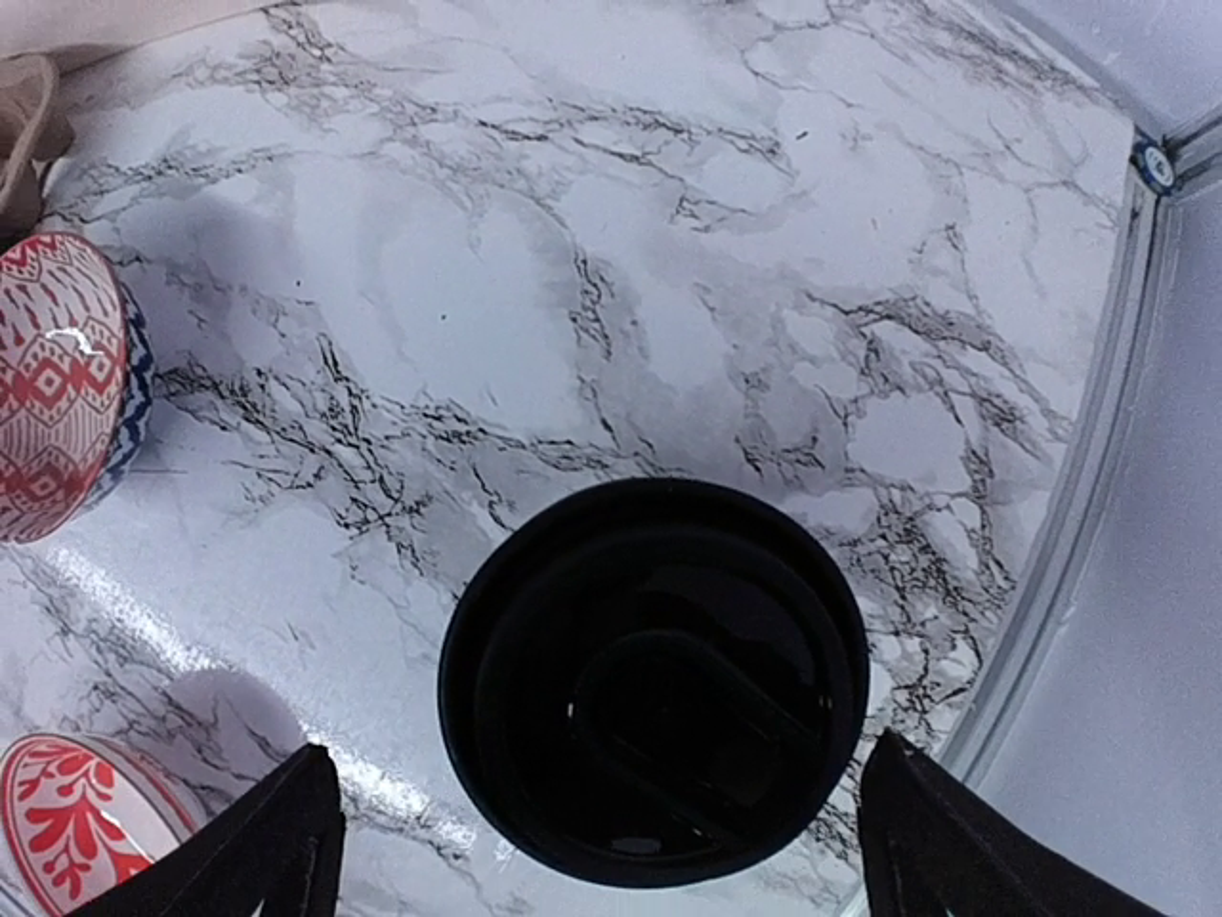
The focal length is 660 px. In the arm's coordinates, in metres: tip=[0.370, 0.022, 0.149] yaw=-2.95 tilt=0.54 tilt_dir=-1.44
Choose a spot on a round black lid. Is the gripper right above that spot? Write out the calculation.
Round black lid: at (652, 682)
Where the gripper would land: (598, 749)
Error right in the image ~ 0.010 m
Error up in the image ~ 0.012 m
Image right, in the arm's axes = (cos(yaw), sin(yaw)) = (cos(-2.95), sin(-2.95)) = (-0.982, -0.190)
Image up, in the arm's axes = (-sin(yaw), cos(yaw)) = (0.190, -0.982)
Move = error right * image right + error up * image up = 0.010 * (-0.982, -0.190) + 0.012 * (0.190, -0.982) = (-0.008, -0.014) m
New position = tip + move = (0.370, 0.022) + (-0.008, -0.014) = (0.362, 0.008) m
Distance to move = sqrt((-0.008)**2 + (-0.014)**2) = 0.016 m
Lined up (within 0.02 m)? 0.016 < 0.02, so yes
